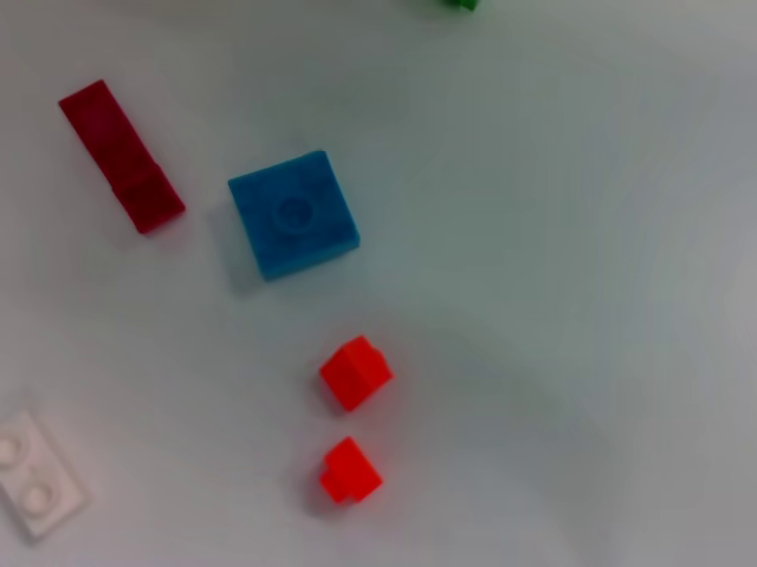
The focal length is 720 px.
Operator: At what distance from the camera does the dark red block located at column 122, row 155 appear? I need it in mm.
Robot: 226 mm
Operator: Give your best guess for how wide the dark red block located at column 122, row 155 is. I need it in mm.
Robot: 15 mm
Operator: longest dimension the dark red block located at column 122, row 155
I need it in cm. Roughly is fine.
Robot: 5 cm
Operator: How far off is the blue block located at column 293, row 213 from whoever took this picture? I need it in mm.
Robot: 222 mm
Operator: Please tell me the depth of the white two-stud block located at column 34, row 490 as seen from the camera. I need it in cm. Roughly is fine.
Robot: 20 cm
